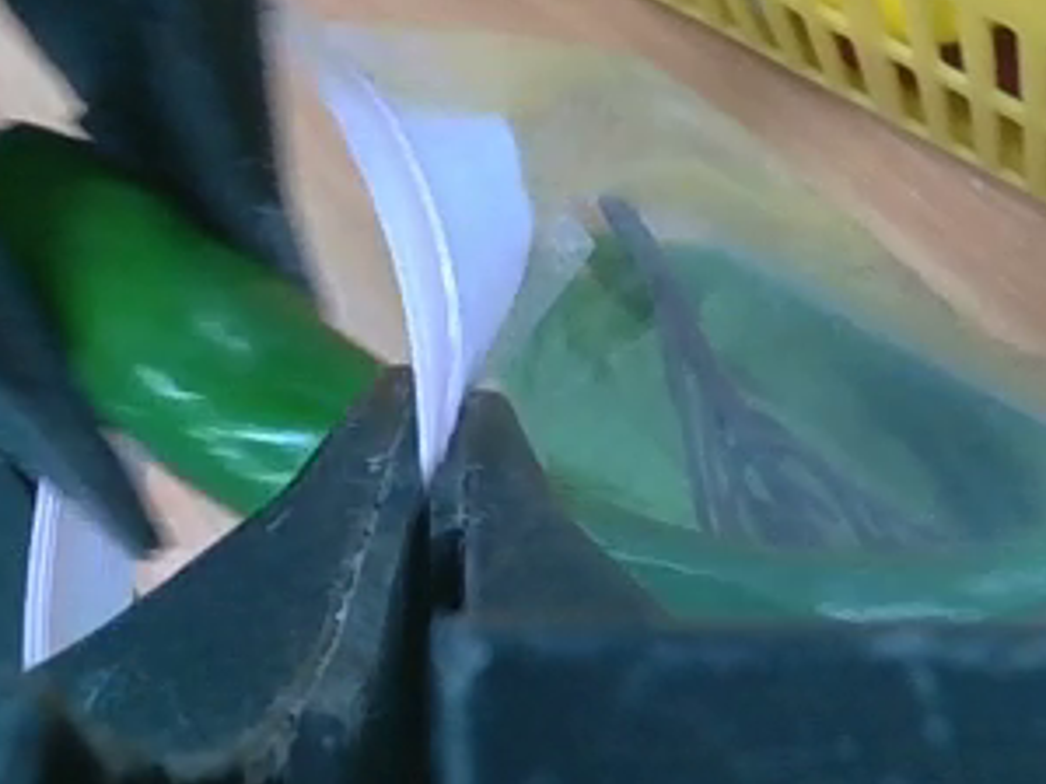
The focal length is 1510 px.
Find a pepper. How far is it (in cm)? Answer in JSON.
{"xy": [222, 376], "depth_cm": 17.8}
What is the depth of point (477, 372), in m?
0.139
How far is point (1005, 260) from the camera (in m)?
0.397
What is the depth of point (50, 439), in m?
0.182
